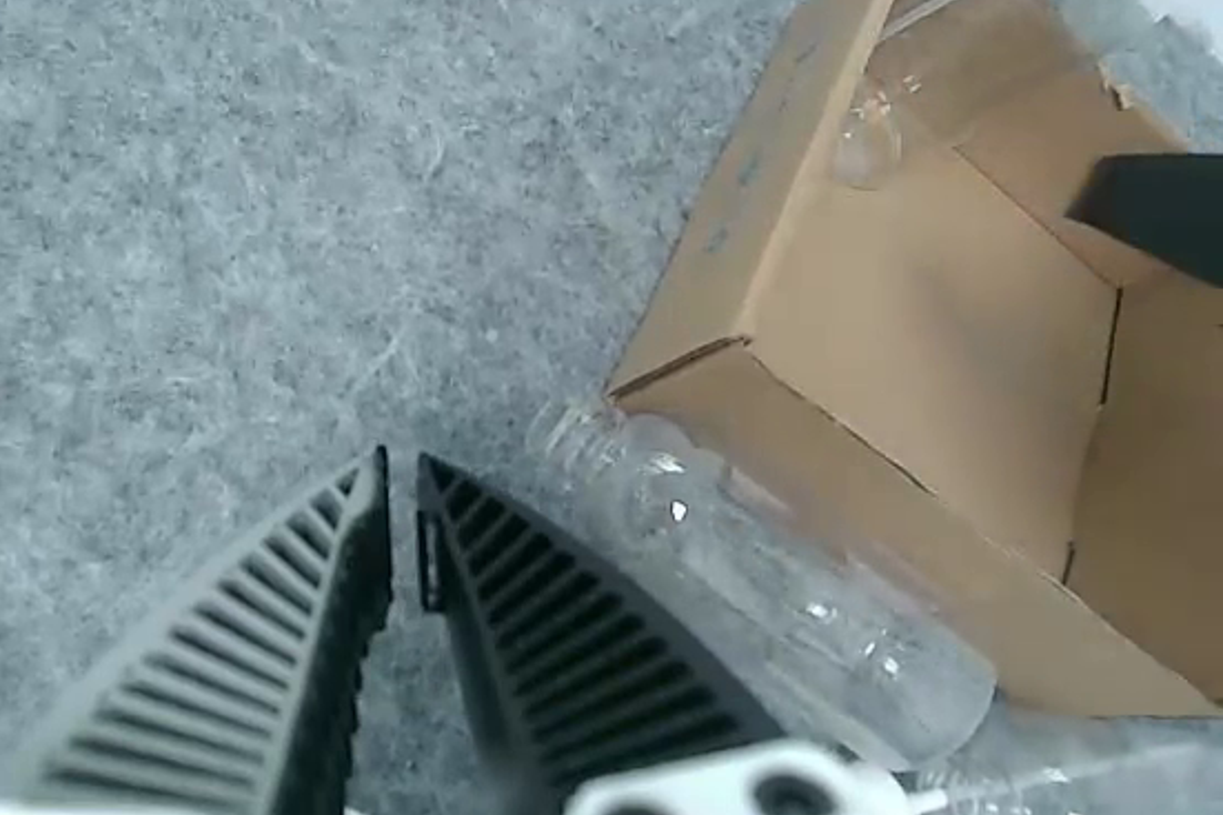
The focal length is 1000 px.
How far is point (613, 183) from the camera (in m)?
0.26
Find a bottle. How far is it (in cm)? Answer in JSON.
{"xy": [840, 653], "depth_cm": 22.2}
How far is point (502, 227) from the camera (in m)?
0.24
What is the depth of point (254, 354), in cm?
20.7
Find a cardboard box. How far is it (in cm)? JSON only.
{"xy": [973, 387], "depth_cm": 31.7}
